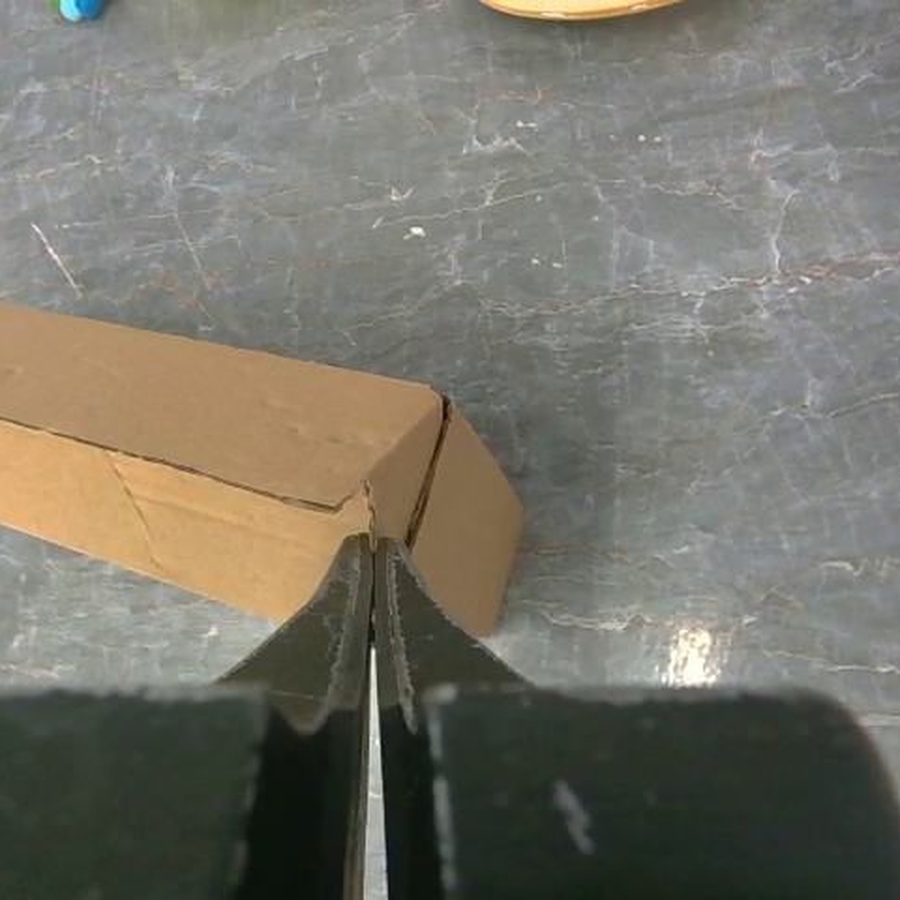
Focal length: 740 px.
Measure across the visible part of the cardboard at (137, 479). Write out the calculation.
True size ≈ 6.7 cm
Endpoints: (121, 565), (166, 335)
Size in pixels = √((166 − 121)² + (565 − 335)²) = 234 px
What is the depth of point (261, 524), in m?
0.15
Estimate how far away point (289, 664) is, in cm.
8.5
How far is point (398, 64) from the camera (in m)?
0.40
